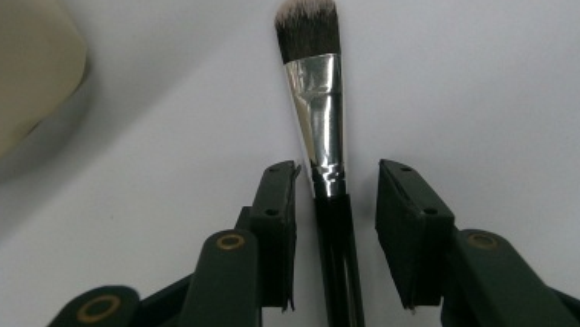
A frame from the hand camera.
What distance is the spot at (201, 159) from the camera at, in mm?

119

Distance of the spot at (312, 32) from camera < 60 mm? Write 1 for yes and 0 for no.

0

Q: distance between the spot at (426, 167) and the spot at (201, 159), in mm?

78

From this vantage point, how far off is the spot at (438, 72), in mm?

112

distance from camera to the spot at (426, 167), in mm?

111

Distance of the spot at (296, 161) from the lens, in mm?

115

